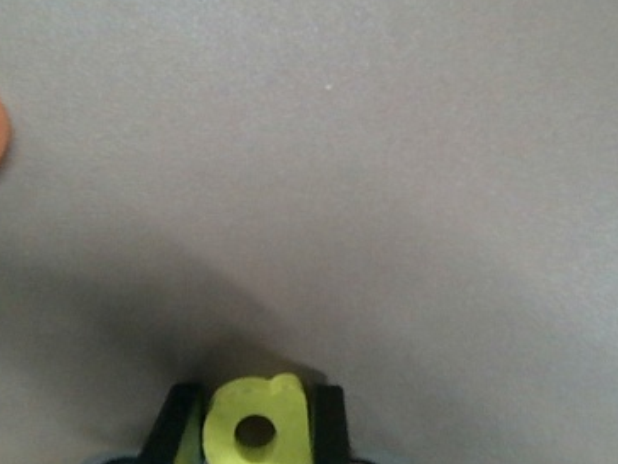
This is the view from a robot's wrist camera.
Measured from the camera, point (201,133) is 14.8 centimetres away.
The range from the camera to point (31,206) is 14.8 centimetres.
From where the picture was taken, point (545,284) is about 16.3 centimetres away.
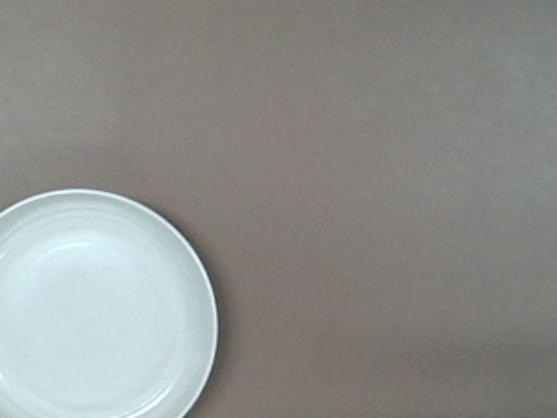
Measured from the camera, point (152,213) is 49.6 centimetres away.
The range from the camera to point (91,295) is 51.6 centimetres.
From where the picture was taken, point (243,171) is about 52.7 centimetres away.
